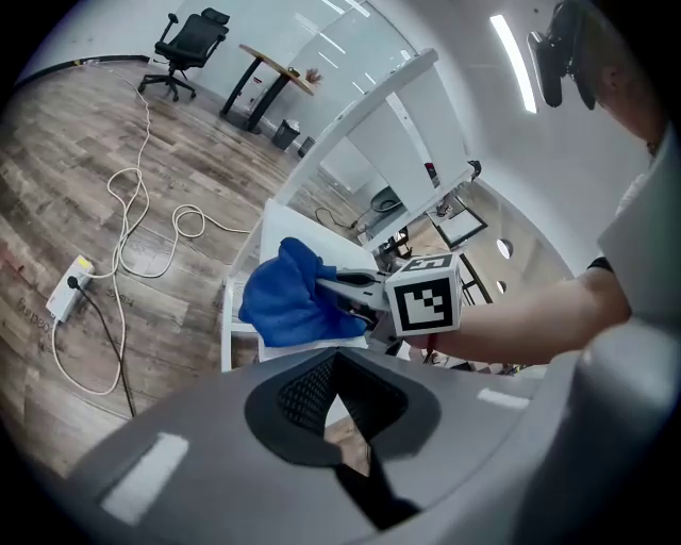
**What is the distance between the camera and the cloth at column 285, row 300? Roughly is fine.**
around 20 cm

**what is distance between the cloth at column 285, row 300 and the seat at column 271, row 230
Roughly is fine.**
around 14 cm

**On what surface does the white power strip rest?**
The white power strip rests on the wood-patterned floor.

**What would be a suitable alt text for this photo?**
A fisheye view of an office-like room shows a gripper bearing a black-and-white marker cube at a blue cloth on a white piece of furniture.

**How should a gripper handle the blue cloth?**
The gripper should pinch a fold of the cloth firmly and lift it gently, keeping it from snagging on nearby objects.

